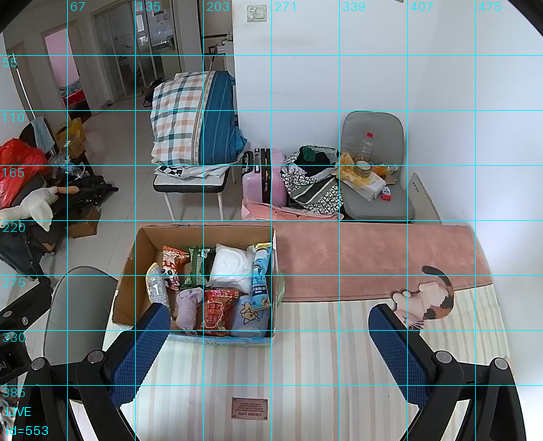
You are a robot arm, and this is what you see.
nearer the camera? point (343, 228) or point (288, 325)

point (288, 325)

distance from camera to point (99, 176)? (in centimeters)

approx. 163.6 centimeters

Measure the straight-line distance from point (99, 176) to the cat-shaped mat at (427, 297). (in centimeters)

approx. 227.7 centimeters

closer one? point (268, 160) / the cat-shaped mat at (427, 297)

the cat-shaped mat at (427, 297)

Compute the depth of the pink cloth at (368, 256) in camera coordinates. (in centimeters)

approx. 61.4 centimeters

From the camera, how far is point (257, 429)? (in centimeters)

approx. 34.6 centimeters

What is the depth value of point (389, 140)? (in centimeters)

approx. 117.5 centimeters

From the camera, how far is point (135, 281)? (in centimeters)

approx. 49.0 centimeters

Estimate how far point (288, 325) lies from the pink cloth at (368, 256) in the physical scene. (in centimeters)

approx. 28.9 centimeters

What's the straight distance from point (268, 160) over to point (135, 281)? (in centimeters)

approx. 94.5 centimeters

